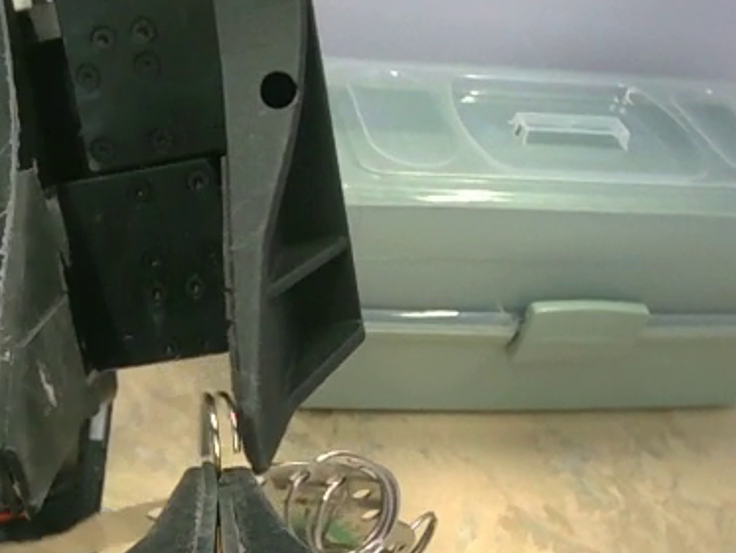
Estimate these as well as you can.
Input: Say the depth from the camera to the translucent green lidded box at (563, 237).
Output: 23.6 inches.
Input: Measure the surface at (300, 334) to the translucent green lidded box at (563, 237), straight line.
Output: 16.8 inches.
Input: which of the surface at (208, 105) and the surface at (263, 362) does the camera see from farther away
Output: The surface at (208, 105).
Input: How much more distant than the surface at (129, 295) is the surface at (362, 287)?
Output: 15.0 inches.
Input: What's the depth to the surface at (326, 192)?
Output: 7.9 inches.
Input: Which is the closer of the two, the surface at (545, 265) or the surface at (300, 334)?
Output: The surface at (300, 334).
